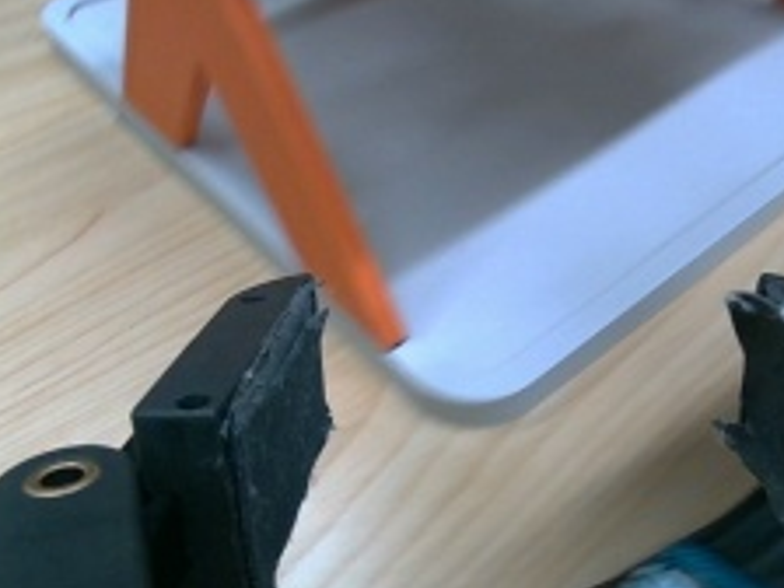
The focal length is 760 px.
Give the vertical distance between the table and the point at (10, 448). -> approximately 0.000m
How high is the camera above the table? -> approximately 0.165m
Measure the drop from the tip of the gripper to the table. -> approximately 0.084m
